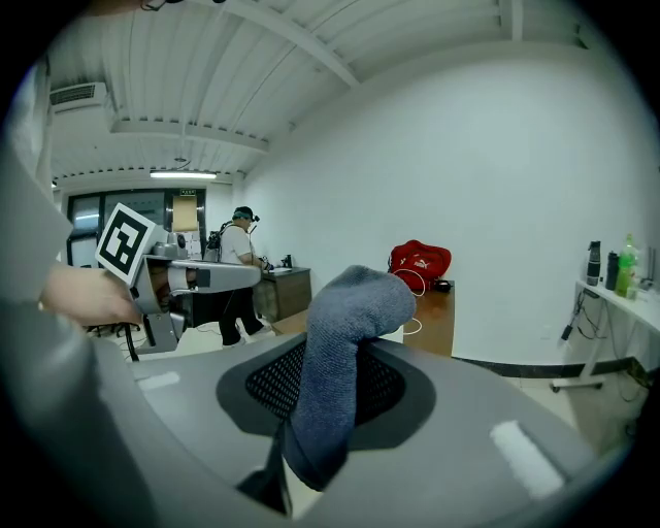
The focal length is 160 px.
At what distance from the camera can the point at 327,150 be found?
1515 millimetres

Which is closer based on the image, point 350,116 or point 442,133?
point 442,133

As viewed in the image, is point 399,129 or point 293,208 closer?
point 399,129

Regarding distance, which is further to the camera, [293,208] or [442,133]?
[293,208]

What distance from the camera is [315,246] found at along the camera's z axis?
1816 millimetres

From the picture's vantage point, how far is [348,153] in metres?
1.350

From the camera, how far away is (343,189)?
1439mm

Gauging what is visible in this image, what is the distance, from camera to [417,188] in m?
0.998

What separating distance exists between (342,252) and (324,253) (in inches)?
10.31

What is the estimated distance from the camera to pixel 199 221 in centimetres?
312.9

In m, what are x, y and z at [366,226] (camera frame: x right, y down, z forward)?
(0.317, -0.298, 1.334)

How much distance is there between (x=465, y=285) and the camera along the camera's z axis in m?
0.858

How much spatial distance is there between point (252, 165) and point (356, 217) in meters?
2.972

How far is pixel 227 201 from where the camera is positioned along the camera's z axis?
342.1cm

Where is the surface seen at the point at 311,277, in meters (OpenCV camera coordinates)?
(-0.231, 0.220, 1.922)

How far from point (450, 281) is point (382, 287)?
1153 millimetres

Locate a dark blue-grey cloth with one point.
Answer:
(345, 360)

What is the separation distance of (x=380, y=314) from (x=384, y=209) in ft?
4.165
